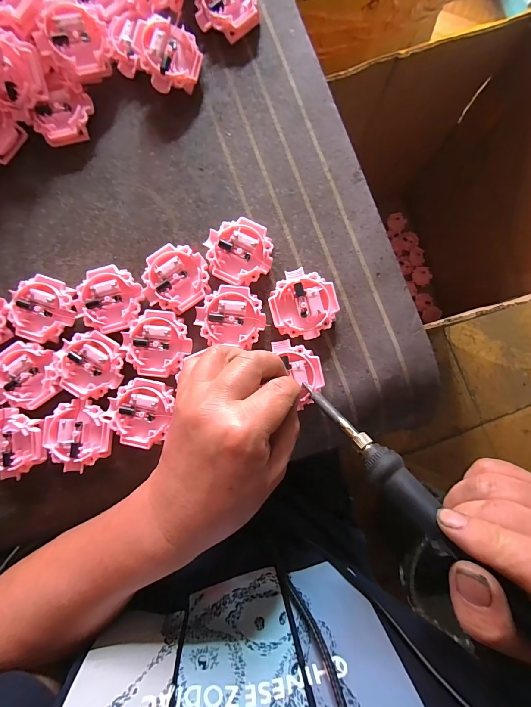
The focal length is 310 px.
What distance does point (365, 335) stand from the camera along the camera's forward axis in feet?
0.839

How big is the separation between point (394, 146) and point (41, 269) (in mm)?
966

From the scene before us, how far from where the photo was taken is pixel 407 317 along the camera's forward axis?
0.256 m

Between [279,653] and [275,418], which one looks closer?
[275,418]

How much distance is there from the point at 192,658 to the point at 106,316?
253 millimetres

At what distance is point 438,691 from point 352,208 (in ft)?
1.089

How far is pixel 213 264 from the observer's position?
25.2cm

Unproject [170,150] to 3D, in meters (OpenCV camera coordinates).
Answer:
(-0.084, -0.178, 0.273)

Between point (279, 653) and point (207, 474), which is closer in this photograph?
point (207, 474)

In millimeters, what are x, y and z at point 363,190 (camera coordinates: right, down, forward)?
(83, -137, 263)

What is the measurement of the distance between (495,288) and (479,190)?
0.214m

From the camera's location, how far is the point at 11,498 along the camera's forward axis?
0.259 metres

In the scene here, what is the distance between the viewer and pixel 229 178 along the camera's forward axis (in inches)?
10.59

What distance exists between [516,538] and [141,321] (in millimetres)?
262

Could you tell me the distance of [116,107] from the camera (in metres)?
0.277

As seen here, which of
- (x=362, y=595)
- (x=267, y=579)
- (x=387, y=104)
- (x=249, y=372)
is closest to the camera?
(x=249, y=372)

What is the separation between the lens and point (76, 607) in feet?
0.669

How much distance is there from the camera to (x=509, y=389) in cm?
90.5

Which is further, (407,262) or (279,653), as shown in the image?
(407,262)

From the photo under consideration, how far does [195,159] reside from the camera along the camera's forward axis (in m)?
0.271

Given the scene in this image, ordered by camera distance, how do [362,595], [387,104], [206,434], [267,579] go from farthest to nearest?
[387,104] → [267,579] → [362,595] → [206,434]

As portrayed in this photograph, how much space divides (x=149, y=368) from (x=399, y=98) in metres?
0.961

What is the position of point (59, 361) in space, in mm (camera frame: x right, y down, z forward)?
(-166, 6, 251)
